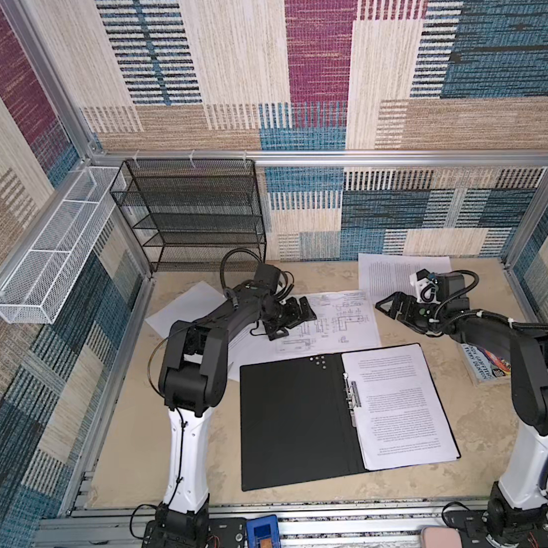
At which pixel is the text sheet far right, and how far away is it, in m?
(401, 419), 0.904 m
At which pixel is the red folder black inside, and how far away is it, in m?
(273, 435), 0.875 m
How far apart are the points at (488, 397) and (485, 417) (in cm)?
5.6
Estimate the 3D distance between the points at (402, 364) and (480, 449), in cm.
26.1
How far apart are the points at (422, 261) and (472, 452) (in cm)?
61.1
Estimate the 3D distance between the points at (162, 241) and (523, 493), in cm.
109.8
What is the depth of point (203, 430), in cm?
62.0
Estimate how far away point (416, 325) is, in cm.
91.8
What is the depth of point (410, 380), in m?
0.964
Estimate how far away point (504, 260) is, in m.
1.256
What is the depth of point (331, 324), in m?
1.079
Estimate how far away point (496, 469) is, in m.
0.833
